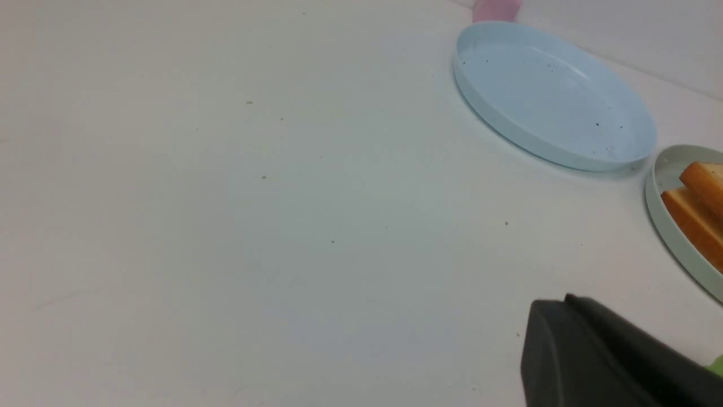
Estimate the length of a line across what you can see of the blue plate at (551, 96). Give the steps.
Actual size ≈ 18.3 cm
Edge pixels: (455, 49), (652, 152)
Apparent size = sqrt((652 - 455)^2 + (152 - 49)^2) = 222 px
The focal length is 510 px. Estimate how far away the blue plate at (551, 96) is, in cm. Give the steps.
Depth = focal length * actual size / apparent size = 510 * 18.3 / 222 = 42.0 cm
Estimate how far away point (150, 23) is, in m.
0.35
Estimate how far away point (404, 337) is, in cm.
24.8
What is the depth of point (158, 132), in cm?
28.7
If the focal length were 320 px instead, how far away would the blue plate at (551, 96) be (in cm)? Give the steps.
Depth = focal length * actual size / apparent size = 320 * 18.3 / 222 = 26.4 cm
